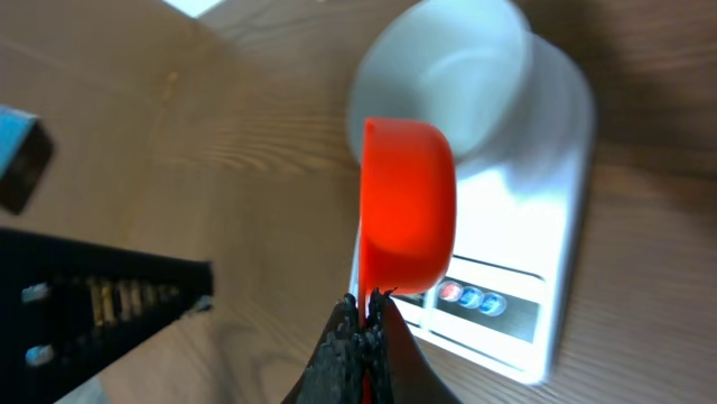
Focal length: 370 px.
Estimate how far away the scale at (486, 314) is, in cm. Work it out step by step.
True span ≈ 17.8 cm
Opposite edges: (462, 355), (589, 92)
Span in pixels = √((589 − 462)² + (355 − 92)²) = 292 px
Distance = focal length × true span ÷ span in pixels = 370 × 17.8 ÷ 292 = 22.6 cm
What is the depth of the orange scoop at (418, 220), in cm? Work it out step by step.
True span ≈ 2.7 cm
Opposite edges: (361, 219), (455, 221)
Span in pixels = √((455 − 361)² + (221 − 219)²) = 94 px
Distance = focal length × true span ÷ span in pixels = 370 × 2.7 ÷ 94 = 10.6 cm
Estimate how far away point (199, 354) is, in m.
0.473
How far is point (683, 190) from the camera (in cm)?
18.8
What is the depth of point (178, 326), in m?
0.535
